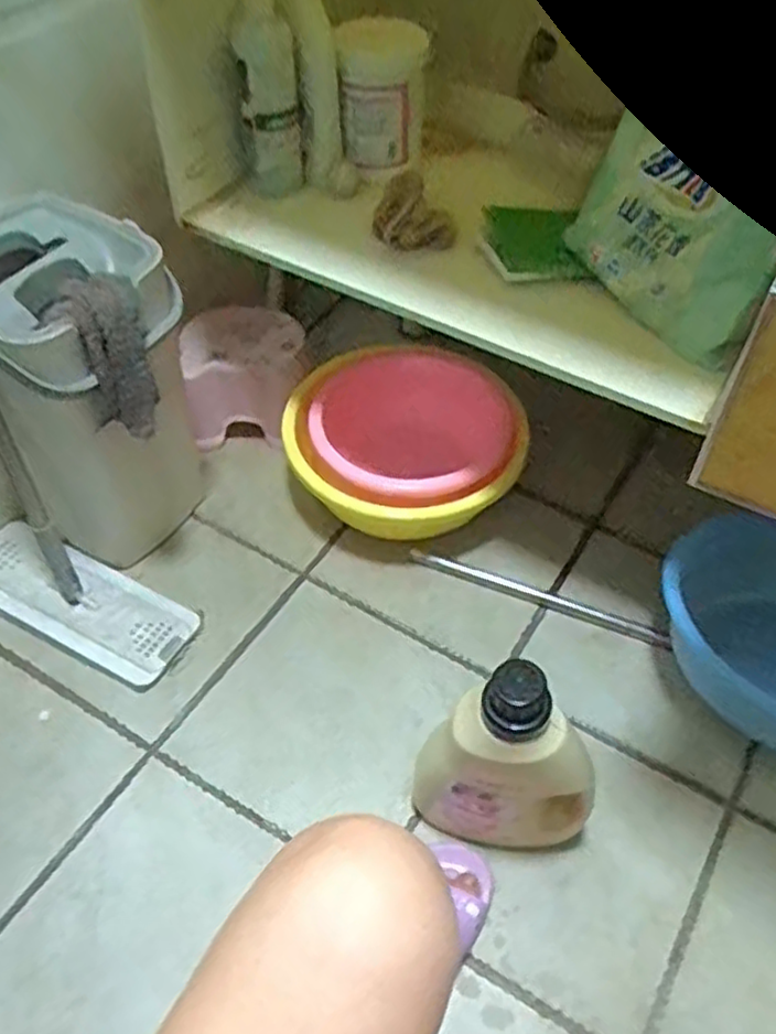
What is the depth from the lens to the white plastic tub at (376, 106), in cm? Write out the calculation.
Edges: (382, 16), (382, 175)
Actual size parallel to the image plane ≈ 18.3 cm
Size in the image = 175 - 16 = 159 px
Focal length ≈ 770 px
Depth = focal length · actual size / size in the image = 770 · 18.3 / 159 = 88.6 cm
